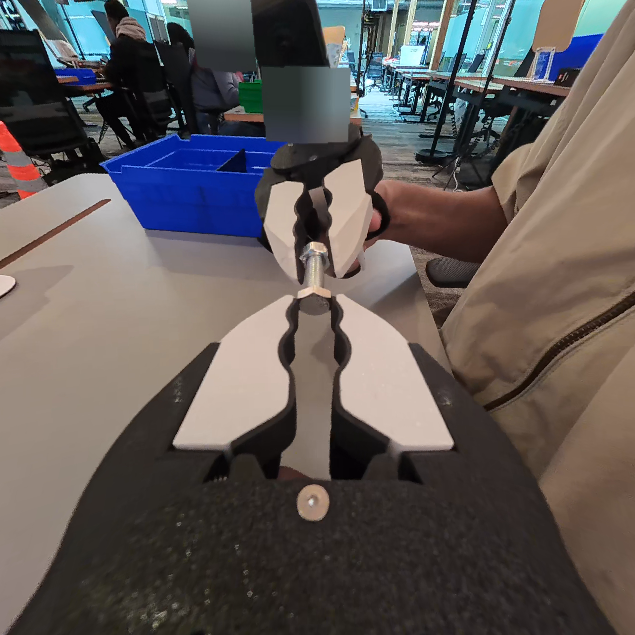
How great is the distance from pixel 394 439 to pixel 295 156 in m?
0.213

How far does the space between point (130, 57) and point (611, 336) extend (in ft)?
12.600

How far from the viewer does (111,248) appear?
0.412 metres

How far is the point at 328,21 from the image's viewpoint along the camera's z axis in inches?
193.55

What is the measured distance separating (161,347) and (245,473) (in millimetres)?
262

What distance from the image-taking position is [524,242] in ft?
0.732

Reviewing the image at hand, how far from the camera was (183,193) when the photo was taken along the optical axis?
1.289 feet

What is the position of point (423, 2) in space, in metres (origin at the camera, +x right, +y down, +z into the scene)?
(1.973, -5.850, 4.943)

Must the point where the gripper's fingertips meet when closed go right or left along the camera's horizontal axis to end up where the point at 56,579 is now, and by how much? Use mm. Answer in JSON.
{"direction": "left", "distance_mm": 41}

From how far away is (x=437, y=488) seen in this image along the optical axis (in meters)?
0.055

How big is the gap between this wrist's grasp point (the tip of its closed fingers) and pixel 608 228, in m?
0.204

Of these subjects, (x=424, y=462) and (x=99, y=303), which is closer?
(x=424, y=462)

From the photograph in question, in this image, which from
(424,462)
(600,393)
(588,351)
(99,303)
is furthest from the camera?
(99,303)

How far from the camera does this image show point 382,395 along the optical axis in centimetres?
7.5

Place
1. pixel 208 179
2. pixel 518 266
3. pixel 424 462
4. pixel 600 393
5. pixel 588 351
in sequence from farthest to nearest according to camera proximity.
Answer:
pixel 208 179 > pixel 518 266 > pixel 588 351 > pixel 600 393 > pixel 424 462

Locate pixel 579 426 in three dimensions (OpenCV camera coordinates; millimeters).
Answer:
(169, 71, 172)

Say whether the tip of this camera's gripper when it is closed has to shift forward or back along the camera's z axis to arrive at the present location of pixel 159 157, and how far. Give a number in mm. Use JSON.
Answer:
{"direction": "forward", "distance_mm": 349}

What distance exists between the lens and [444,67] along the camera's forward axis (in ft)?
15.925

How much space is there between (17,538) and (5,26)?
812.8 cm

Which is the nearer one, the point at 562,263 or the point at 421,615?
the point at 421,615

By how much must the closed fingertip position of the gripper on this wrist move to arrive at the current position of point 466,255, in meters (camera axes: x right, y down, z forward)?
(0.200, -0.073, 0.213)

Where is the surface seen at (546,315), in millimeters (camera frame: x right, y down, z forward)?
(186, -1, 216)

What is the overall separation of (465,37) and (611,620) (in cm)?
364.3

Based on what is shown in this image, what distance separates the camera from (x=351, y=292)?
1.131 feet

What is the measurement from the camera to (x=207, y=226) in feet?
1.426

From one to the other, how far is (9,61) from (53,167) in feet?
2.583

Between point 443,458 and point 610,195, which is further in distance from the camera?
point 610,195
